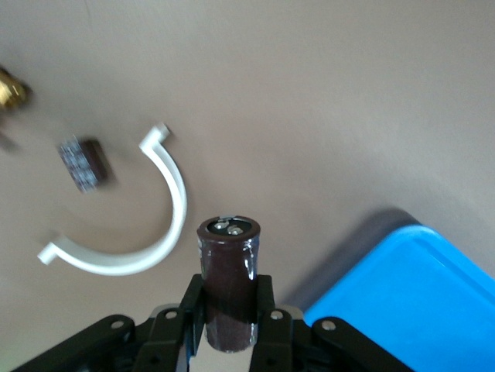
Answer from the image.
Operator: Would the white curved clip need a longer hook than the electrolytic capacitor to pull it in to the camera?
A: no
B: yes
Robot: B
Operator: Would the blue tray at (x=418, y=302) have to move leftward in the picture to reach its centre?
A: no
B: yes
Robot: B
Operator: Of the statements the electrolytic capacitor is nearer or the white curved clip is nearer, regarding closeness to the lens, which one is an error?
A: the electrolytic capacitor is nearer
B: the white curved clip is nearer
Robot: B
